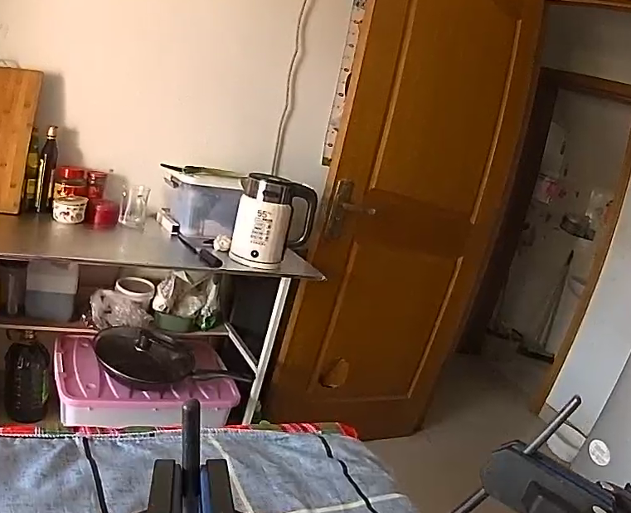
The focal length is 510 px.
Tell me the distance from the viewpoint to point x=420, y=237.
1.75 meters.
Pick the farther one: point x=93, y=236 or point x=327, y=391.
Point x=327, y=391.
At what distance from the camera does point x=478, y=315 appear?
3.35 meters.
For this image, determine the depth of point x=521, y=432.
2.54 meters.
